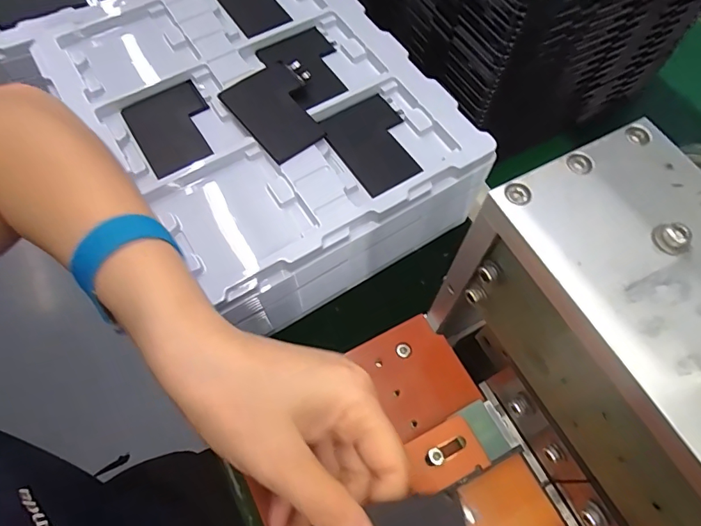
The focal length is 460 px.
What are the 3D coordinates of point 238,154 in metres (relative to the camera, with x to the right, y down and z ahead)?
(-0.087, -0.084, 0.358)

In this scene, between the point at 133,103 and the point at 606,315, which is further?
the point at 133,103

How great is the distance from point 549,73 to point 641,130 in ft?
0.77

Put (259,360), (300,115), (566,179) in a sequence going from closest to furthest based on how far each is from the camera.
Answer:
(566,179) < (259,360) < (300,115)

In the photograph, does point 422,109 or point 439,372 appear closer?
point 439,372

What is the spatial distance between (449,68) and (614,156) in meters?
0.26

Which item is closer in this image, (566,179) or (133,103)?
(566,179)

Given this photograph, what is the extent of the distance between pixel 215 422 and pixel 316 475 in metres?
0.05

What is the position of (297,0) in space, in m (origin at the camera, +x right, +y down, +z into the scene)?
(-0.052, -0.258, 0.452)

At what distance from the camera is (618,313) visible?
0.15 metres

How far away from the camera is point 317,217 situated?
0.33 meters

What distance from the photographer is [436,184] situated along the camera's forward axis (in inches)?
13.81

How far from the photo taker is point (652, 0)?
1.247 ft

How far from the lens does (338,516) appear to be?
0.18 meters

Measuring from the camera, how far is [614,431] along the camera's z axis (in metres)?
0.17

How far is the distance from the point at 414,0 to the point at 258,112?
0.18 meters

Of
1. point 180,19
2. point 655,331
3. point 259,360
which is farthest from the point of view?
point 180,19

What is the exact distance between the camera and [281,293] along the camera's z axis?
1.111 feet

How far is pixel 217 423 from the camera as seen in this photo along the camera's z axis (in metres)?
0.18

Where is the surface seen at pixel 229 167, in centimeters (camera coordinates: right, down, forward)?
(-9.4, -7.4, 36.0)

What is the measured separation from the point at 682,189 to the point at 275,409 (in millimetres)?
178

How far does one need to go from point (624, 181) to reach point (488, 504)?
17.5cm

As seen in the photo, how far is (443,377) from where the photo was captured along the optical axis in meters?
0.27
